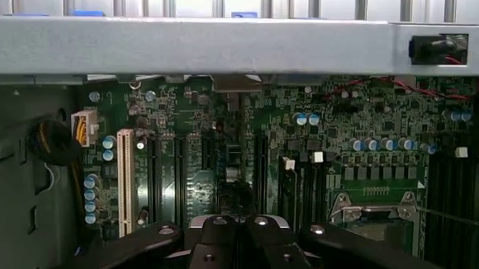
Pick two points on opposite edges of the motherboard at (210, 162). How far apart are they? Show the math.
Physical span ≈ 27.3 cm
Endpoints: (82, 161), (427, 166)
Apparent span = √((427 - 82)² + (166 - 161)²) = 345 px
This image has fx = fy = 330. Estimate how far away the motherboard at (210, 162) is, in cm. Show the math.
Depth = focal length · physical span / apparent span = 330 · 27.3 / 345 = 26.1 cm
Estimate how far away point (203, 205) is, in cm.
25.3
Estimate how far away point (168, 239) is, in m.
0.095
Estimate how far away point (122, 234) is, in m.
0.237
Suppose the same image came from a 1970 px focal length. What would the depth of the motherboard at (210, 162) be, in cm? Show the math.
Depth = focal length · physical span / apparent span = 1970 · 27.3 / 345 = 155.9 cm
